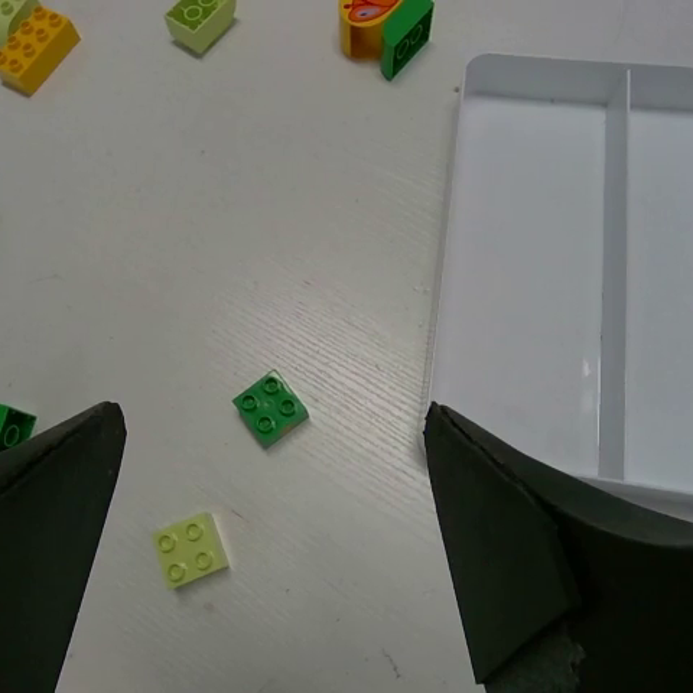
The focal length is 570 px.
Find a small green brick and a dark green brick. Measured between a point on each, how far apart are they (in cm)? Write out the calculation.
Small green brick: at (189, 549), depth ≈ 30.5 cm
Dark green brick: at (407, 28), depth ≈ 38.2 cm
Offset in the image plane ≈ 35.4 cm
Depth offset = 38.2 − 30.5 = 7.7 cm
Total distance = √(offset in the image plane² + depth offset²) = √(35.4² + 7.7²) = 36.2 cm
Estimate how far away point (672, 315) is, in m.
0.34
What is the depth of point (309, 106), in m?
0.41
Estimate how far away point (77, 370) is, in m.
0.36
